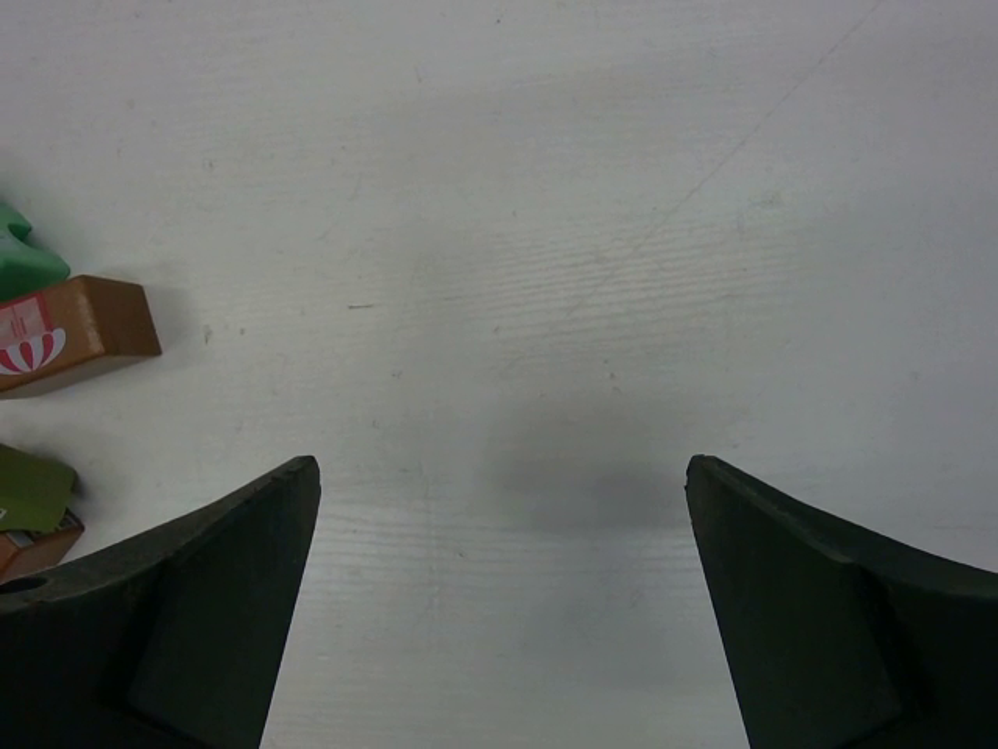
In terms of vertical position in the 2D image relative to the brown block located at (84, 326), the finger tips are further down.
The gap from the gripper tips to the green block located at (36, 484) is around 18.9 cm.
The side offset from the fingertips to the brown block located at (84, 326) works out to 14.4 cm left.
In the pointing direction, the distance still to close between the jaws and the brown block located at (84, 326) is 6.5 cm.
